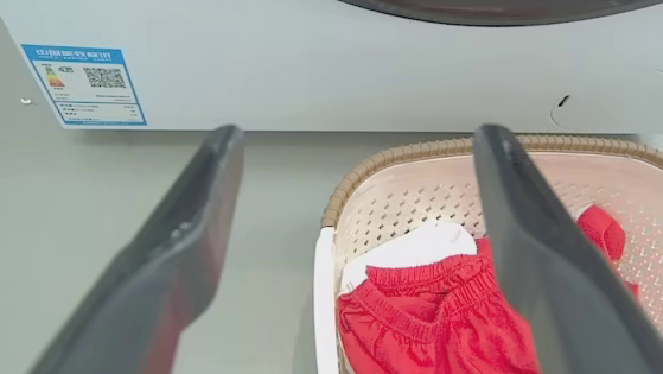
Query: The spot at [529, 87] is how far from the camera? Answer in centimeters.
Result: Around 48.8 cm.
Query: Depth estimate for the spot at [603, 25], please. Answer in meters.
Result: Maybe 0.416 m.
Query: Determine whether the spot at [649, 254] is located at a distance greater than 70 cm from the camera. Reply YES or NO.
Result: NO
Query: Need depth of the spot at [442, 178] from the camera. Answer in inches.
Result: Around 17.2 in.
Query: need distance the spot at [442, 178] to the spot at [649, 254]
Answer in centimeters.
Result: roughly 18.6 cm
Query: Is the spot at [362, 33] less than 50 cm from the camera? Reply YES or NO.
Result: YES
